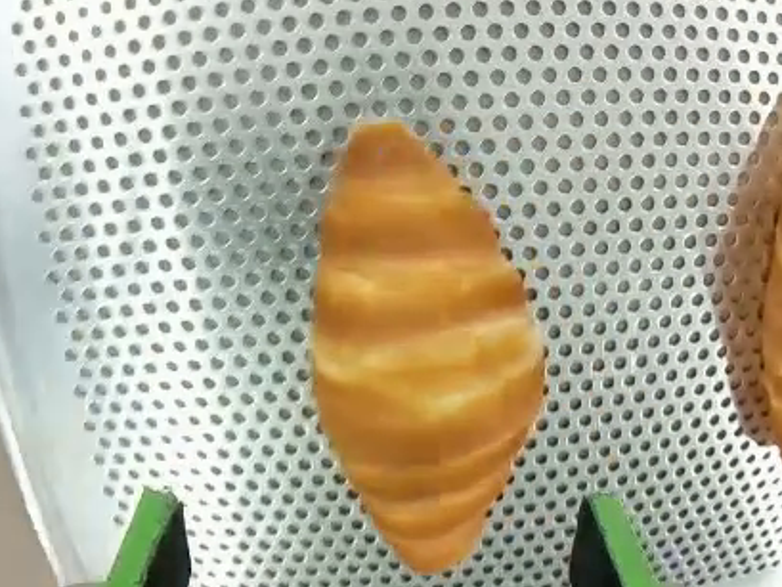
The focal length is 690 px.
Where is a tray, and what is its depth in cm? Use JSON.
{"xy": [152, 129], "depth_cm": 20.0}
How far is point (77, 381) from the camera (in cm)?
22.8
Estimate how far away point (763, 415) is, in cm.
24.3
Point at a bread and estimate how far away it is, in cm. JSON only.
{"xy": [427, 347], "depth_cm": 18.0}
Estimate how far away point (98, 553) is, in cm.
25.4
